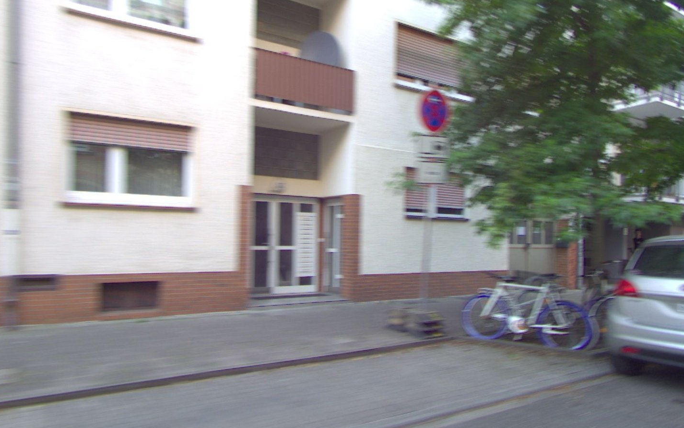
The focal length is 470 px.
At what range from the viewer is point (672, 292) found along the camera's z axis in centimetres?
500

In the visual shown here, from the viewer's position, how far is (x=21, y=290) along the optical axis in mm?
6375

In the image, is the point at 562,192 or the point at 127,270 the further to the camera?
the point at 127,270

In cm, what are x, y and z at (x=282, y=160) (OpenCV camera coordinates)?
(-130, -111, 1024)

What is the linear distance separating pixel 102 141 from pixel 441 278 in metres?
7.70

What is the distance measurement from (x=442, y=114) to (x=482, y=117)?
5.58 feet

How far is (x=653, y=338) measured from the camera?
5.02 metres

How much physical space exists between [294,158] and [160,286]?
420cm

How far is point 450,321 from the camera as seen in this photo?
773 centimetres

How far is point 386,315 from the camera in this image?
7.08 m

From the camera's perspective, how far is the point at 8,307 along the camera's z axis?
6.17 m

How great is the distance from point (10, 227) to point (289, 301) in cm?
468

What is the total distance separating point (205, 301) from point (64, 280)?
2208 millimetres

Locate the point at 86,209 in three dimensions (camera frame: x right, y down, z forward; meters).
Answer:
(-3.87, -0.07, 6.87)

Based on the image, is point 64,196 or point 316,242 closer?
point 64,196

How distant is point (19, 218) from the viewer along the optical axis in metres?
6.39

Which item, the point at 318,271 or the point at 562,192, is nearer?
the point at 562,192

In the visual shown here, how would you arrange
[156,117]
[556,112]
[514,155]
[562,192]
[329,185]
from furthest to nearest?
[329,185]
[156,117]
[556,112]
[514,155]
[562,192]

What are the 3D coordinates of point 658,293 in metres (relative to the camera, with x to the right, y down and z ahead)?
(3.25, 0.79, 5.11)

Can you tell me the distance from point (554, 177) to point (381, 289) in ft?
15.2

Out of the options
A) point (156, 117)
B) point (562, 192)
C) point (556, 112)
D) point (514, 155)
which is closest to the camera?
point (562, 192)

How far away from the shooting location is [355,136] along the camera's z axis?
9.79m

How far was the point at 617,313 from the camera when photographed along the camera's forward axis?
17.9ft
